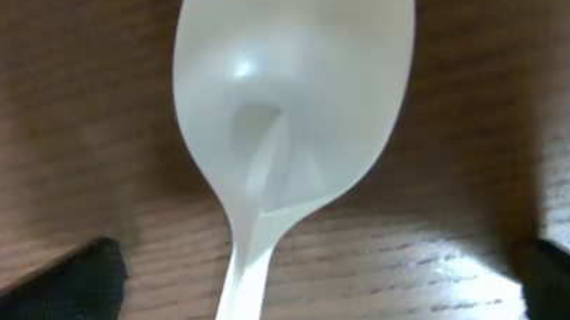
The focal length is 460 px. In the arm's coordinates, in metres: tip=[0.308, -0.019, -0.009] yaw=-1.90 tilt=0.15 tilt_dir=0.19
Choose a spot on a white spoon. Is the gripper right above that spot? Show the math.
White spoon: pixel (296, 34)
Where the gripper would land: (313, 253)
Gap right in the picture ≈ -0.003 m
Gap up in the picture ≈ 0.046 m
Picture right, in the arm's axes = (cos(yaw), sin(yaw)) = (cos(-1.90), sin(-1.90)) = (-0.323, -0.946)
Picture up, in the arm's axes = (-sin(yaw), cos(yaw)) = (0.946, -0.323)
Move = gap right * picture right + gap up * picture up = -0.003 * (-0.323, -0.946) + 0.046 * (0.946, -0.323) = (0.044, -0.012) m
New position = tip + move = (0.308, -0.019) + (0.044, -0.012) = (0.352, -0.031) m
Length of the move = sqrt(0.044^2 + (-0.012)^2) = 0.046 m
Lined up (within 0.02 m)? 0.046 >= 0.02, so no
